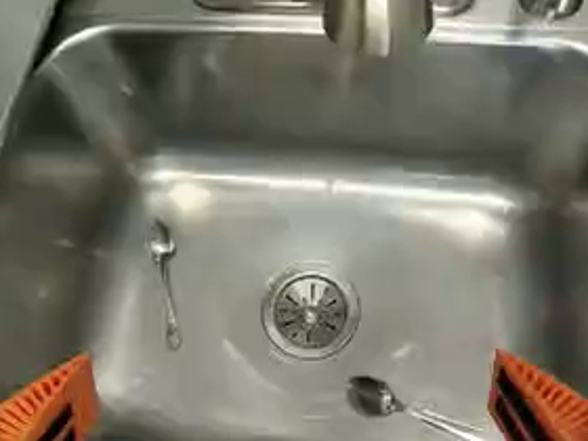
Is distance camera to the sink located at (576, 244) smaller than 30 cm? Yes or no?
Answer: no
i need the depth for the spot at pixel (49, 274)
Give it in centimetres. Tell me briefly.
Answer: The spot at pixel (49, 274) sits 50 cm from the camera.
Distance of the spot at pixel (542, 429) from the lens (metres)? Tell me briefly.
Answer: The camera is separated from the spot at pixel (542, 429) by 0.14 m.
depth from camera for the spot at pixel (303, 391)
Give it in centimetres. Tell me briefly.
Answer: Looking through the camera, the spot at pixel (303, 391) is about 55 cm away.
